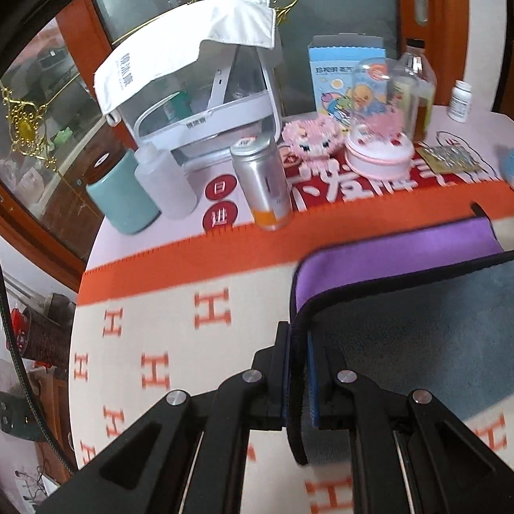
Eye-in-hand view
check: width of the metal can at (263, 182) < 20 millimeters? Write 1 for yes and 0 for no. 0
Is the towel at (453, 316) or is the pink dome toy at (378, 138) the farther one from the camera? the pink dome toy
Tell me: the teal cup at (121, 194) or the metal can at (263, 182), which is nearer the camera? the metal can
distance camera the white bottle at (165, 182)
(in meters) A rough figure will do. approx. 0.29 meters
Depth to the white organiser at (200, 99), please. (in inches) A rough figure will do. approx. 12 inches
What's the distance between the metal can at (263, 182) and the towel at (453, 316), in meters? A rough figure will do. approx. 0.23 meters
